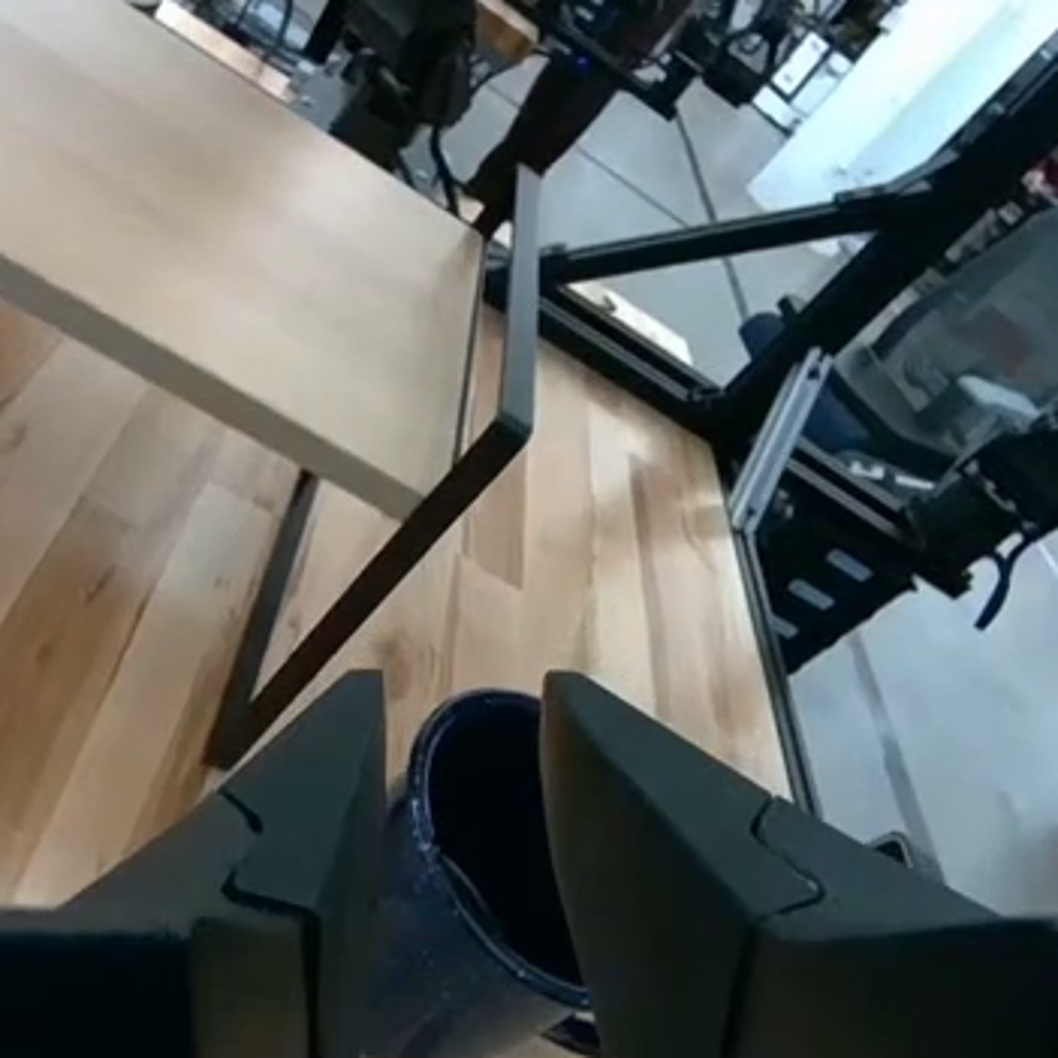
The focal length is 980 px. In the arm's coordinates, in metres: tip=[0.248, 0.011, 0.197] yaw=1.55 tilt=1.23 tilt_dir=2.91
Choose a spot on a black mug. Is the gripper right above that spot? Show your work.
Black mug: at (480, 990)
Spot straight below the gripper: below the picture
Gap right in the picture ≈ 0.101 m
Gap up in the picture ≈ 0.046 m
Picture right, in the arm's axes = (cos(yaw), sin(yaw)) = (cos(1.55), sin(1.55)) = (0.021, 1.000)
Picture up, in the arm's axes = (-sin(yaw), cos(yaw)) = (-1.000, 0.021)
Move = gap right × picture right + gap up × picture up = 0.101 × (0.021, 1.000) + 0.046 × (-1.000, 0.021) = (-0.044, 0.102) m
Goal = tip + move = (0.248, 0.011) + (-0.044, 0.102) = (0.204, 0.113) m
Length of the move = √((-0.044)² + 0.102²) = 0.111 m
Lined up (within 0.02 m)? 0.111 ≥ 0.02, so no
